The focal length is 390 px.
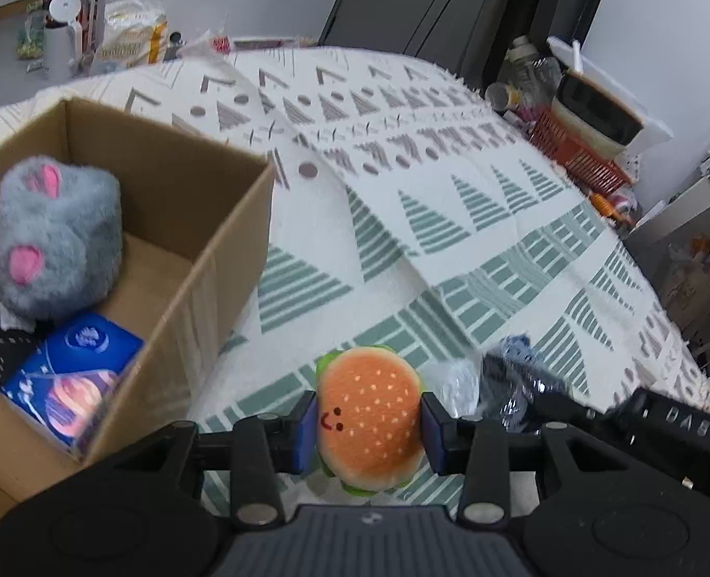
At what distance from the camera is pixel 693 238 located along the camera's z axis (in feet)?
2.08

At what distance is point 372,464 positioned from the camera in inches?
4.80

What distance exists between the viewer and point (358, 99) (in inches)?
16.46

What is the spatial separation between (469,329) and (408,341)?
0.05m

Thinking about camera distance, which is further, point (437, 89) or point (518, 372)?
point (437, 89)

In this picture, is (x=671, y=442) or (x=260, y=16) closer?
(x=671, y=442)

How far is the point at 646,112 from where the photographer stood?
0.55 meters

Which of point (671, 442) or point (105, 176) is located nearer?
point (671, 442)

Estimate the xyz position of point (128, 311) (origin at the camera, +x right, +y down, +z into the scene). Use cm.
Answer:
(-12.9, 1.1, 19.3)

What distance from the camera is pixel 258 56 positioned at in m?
0.41

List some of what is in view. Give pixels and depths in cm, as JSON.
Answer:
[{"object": "cardboard box", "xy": [208, 273], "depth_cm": 13.1}, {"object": "orange plush burger", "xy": [369, 419], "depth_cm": 12.6}, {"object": "blue packet", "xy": [70, 371], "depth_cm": 14.0}, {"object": "red basket", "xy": [577, 153], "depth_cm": 50.6}]

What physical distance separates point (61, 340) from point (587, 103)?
667 mm

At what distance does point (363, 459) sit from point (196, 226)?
0.16m

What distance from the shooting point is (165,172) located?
185 mm

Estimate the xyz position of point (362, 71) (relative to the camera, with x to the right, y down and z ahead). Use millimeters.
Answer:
(7, -291, 460)

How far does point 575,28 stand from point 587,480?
105.0 centimetres

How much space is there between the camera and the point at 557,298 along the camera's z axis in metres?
0.33

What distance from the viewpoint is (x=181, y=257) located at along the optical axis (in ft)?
0.74
